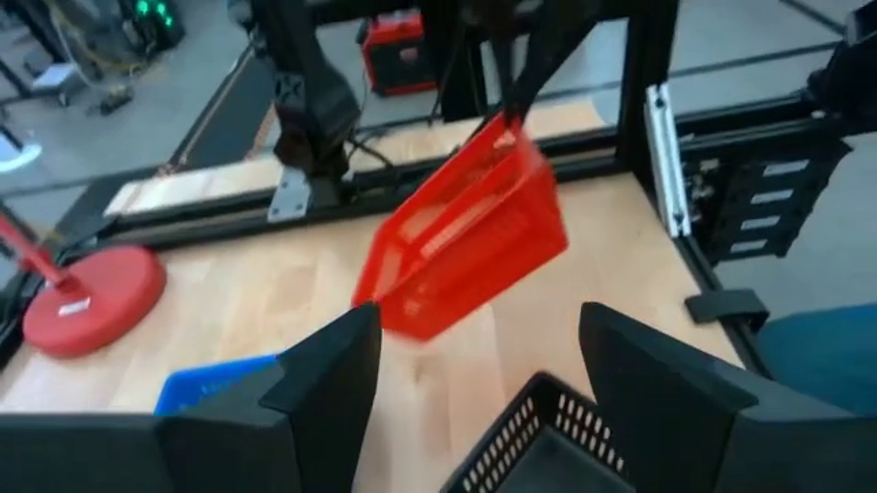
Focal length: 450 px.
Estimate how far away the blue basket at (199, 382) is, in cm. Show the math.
Physical size ≈ 8.0 cm
Edges: (158, 400), (260, 356)
Apparent size = √((260 − 158)² + (400 − 356)²) = 111 px
Depth = focal length × physical size / apparent size = 450 × 8.0 / 111 = 32.4 cm
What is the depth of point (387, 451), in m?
0.34
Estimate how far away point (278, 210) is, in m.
0.55
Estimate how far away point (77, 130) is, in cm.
305.2
